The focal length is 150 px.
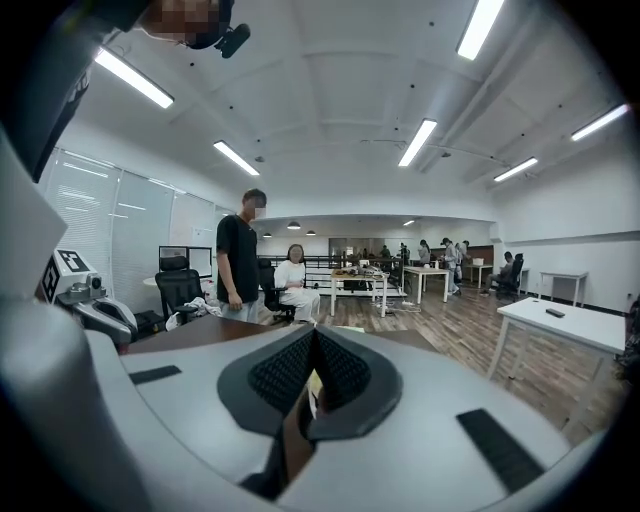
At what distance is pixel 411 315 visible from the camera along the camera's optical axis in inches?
95.36

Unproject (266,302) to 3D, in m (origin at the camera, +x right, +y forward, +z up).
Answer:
(-0.768, 2.091, -0.733)

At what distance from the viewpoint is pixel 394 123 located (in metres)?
2.247

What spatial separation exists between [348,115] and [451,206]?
11.836 feet

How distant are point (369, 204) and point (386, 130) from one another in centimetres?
179.3

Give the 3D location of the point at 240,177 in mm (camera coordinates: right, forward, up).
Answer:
(-2349, 3967, 2255)

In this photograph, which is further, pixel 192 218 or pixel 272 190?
pixel 272 190

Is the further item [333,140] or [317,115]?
[333,140]

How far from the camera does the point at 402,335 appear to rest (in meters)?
0.618

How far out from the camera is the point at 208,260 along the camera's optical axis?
6.549 ft

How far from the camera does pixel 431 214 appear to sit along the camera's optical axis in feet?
11.371

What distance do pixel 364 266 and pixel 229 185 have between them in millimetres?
4183

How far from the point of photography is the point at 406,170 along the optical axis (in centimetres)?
353.9

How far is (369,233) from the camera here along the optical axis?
542.6 cm

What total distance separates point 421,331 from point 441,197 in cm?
366.8

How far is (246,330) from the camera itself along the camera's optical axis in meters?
0.678

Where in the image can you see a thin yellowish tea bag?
[314, 389]

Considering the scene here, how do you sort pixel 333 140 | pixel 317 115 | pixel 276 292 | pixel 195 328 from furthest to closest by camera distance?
pixel 333 140
pixel 317 115
pixel 276 292
pixel 195 328
